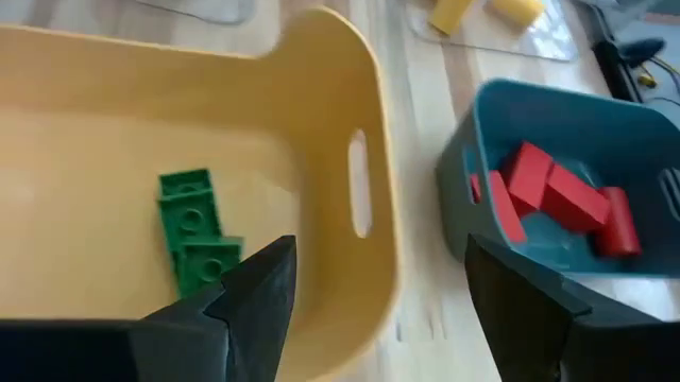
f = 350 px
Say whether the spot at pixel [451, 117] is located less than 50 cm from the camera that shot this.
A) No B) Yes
B
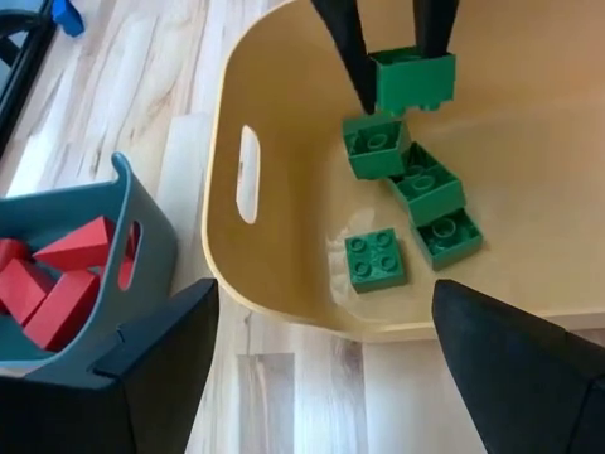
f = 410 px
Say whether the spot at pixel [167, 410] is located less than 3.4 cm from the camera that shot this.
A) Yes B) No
B
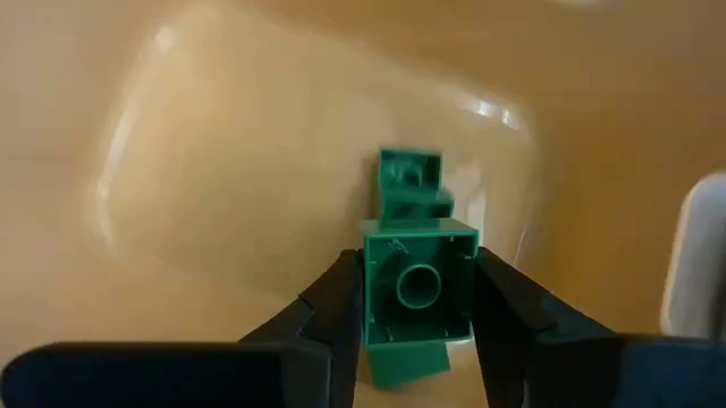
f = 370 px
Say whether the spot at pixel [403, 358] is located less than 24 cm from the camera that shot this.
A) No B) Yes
B
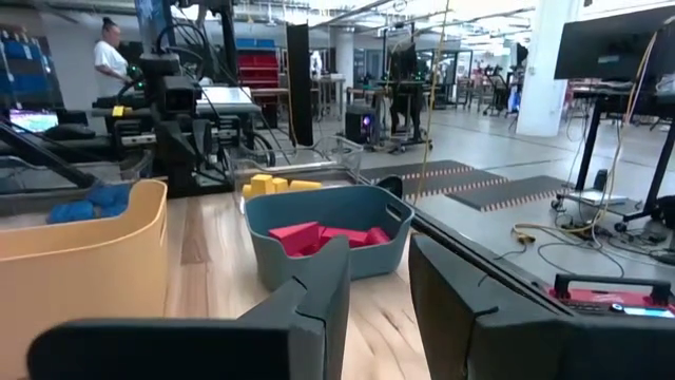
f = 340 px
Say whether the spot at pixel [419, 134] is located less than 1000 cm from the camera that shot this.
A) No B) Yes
B
